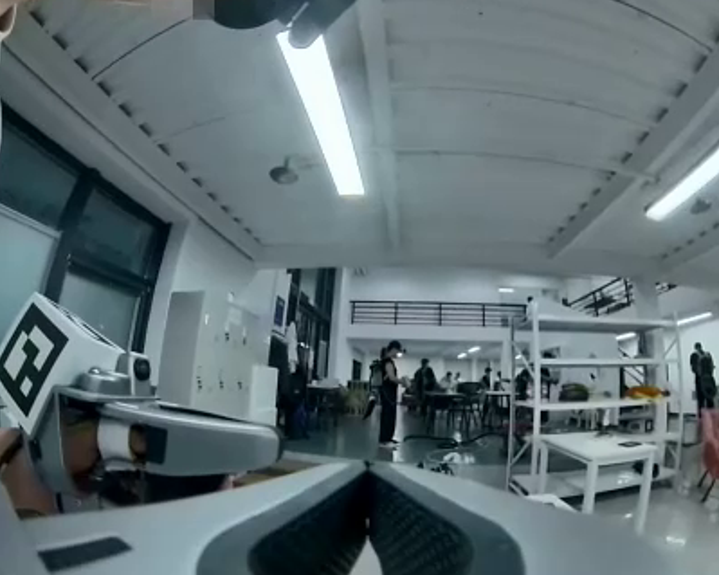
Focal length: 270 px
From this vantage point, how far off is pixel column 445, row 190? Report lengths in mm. 2332 mm
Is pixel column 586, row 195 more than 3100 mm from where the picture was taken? No
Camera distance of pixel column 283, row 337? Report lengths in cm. 353.3 cm
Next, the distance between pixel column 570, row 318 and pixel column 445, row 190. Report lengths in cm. 170.1 cm
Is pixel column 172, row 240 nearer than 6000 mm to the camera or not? Yes
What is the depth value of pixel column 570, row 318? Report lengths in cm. 217.1 cm
